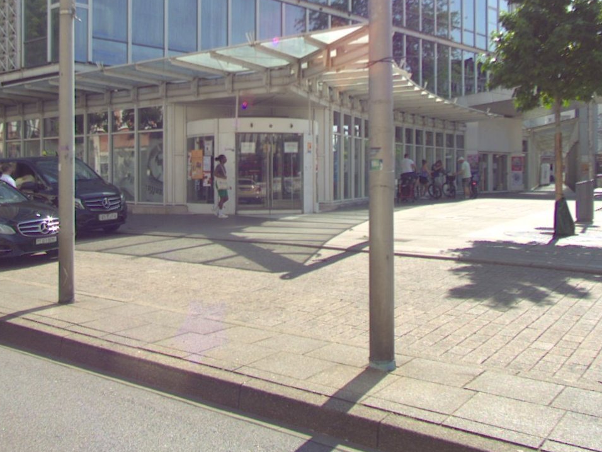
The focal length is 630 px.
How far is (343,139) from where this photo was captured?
22091 mm

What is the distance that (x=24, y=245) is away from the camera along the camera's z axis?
31.9 ft

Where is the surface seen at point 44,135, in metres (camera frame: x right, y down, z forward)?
(-9.62, -3.26, 22.37)

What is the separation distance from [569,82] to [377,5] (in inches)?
374

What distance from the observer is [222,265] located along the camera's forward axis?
9.80 meters

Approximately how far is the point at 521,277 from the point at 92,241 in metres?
8.53

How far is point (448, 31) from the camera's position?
127 ft

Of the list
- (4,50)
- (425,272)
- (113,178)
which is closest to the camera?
(425,272)

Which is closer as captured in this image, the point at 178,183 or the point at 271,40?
the point at 271,40

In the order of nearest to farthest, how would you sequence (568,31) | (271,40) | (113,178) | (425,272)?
1. (425,272)
2. (568,31)
3. (271,40)
4. (113,178)

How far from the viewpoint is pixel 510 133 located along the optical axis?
129ft

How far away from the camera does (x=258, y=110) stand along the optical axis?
1982 centimetres

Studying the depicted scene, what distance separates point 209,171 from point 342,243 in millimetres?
7262

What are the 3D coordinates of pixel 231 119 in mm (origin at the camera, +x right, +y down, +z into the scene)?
(-1982, -2942, 17683)

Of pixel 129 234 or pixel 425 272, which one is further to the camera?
pixel 129 234

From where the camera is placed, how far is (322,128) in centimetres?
2067

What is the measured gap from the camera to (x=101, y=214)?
1323cm

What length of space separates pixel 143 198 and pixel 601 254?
13.4 m

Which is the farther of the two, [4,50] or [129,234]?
[4,50]

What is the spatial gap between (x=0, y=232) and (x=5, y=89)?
11.9m

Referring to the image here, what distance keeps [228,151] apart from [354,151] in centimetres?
680

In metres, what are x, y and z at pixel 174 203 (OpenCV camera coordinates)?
(-3.88, -0.64, 19.02)

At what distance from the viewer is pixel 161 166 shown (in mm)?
19758
